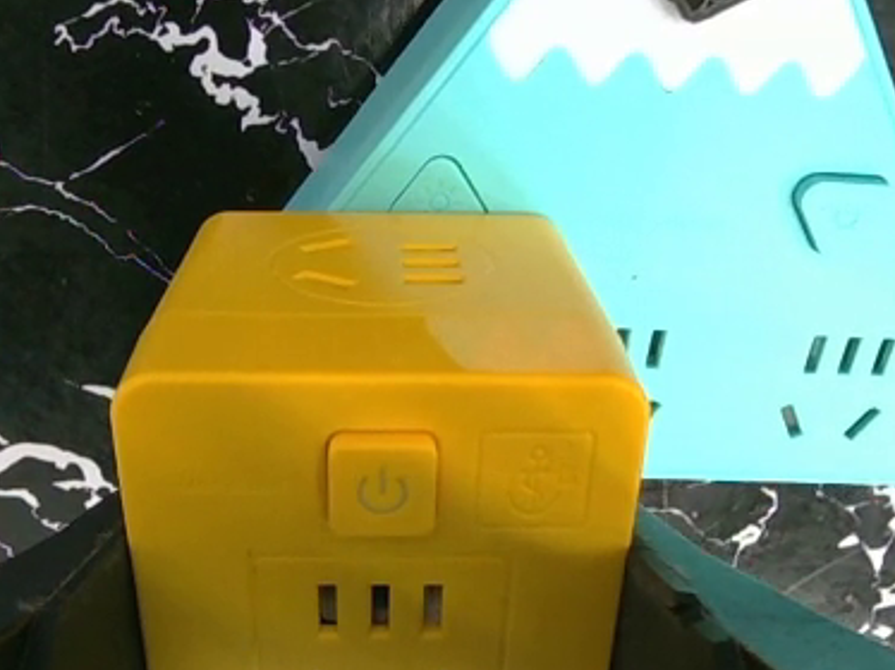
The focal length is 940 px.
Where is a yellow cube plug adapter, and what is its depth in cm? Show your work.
Pixel: (381, 417)
Opposite edges: (120, 488), (637, 488)
Size in pixels = 637 - 120 = 517 px
True size ≈ 5.7 cm
Distance = focal length × true size / size in pixels = 940 × 5.7 / 517 = 10.4 cm
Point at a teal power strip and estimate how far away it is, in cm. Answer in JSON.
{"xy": [721, 166], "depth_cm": 14.7}
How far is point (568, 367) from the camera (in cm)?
10.1
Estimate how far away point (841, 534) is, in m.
0.222
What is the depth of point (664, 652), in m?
0.099
